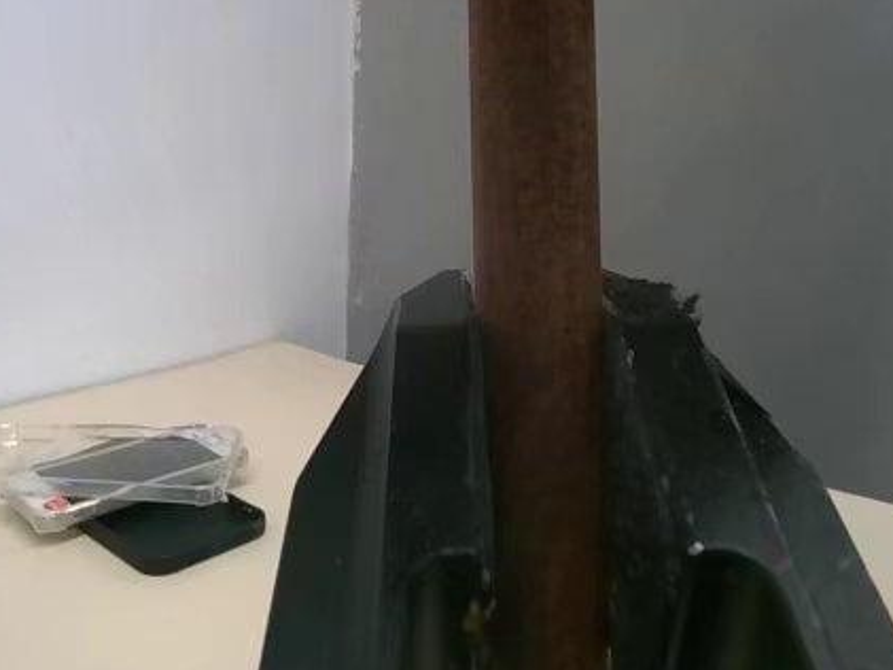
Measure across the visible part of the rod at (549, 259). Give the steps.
Actual size ≈ 1.2 cm
Edge pixels: (473, 261), (599, 259)
Size in pixels = √((599 - 473)² + (261 - 259)²) = 126 px
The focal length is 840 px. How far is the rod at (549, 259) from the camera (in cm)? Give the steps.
Depth = focal length · actual size / size in pixels = 840 · 1.2 / 126 = 8.0 cm
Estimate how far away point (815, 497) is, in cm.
6.3
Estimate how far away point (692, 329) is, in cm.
7.6
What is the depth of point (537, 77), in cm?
8.0
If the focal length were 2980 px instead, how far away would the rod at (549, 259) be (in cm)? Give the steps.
Depth = focal length · actual size / size in pixels = 2980 · 1.2 / 126 = 28.4 cm
